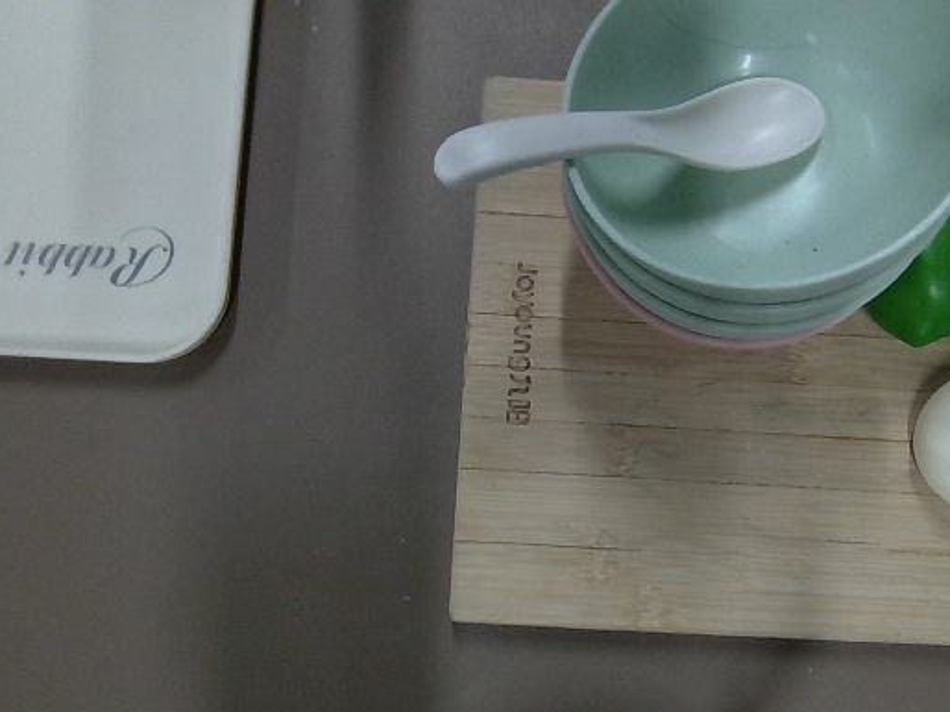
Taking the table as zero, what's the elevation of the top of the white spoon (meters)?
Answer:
0.120
